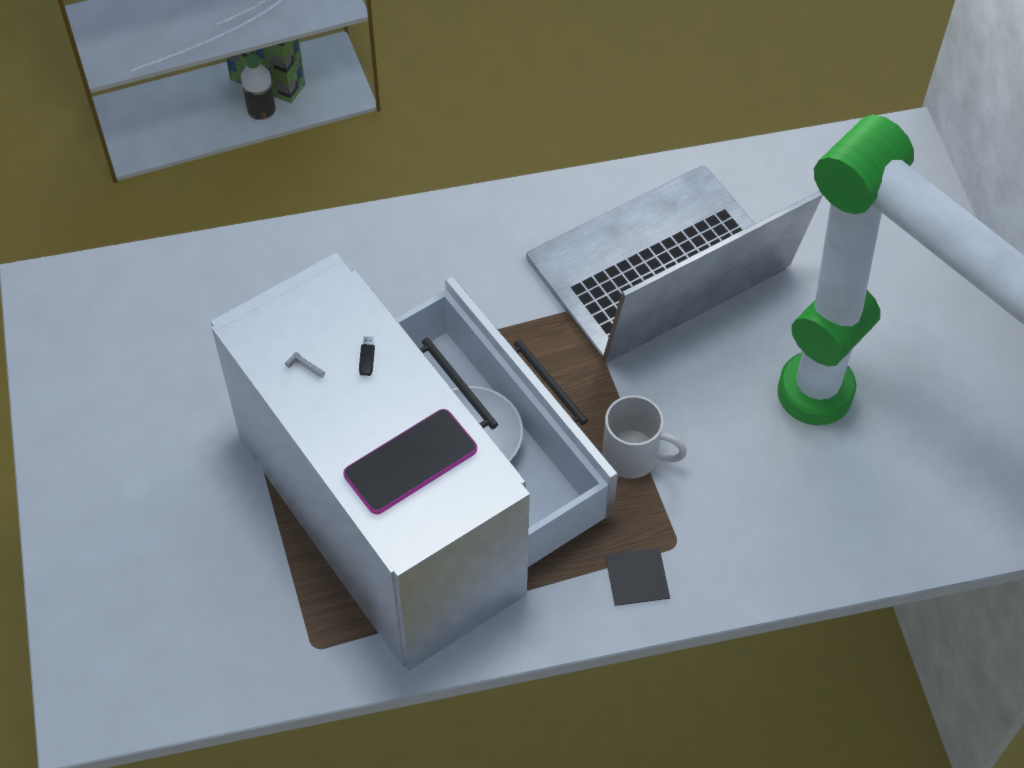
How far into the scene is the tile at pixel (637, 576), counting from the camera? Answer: Measured from the camera, the tile at pixel (637, 576) is 2.18 meters away.
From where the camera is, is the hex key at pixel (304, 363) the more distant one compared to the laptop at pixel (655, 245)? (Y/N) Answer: N
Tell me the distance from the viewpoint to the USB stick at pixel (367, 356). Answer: The image puts the USB stick at pixel (367, 356) at a depth of 2.03 meters.
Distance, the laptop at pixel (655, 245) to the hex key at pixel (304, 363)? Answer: The segment joining the laptop at pixel (655, 245) and the hex key at pixel (304, 363) has a length of 0.64 meters.
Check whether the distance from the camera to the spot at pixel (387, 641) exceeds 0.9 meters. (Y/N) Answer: Y
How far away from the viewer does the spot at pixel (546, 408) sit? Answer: The depth at the spot at pixel (546, 408) is 2.19 meters.
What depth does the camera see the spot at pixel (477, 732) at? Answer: From where the picture was taken, the spot at pixel (477, 732) is about 3.07 meters away.
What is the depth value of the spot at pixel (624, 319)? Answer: The depth of the spot at pixel (624, 319) is 2.24 meters.
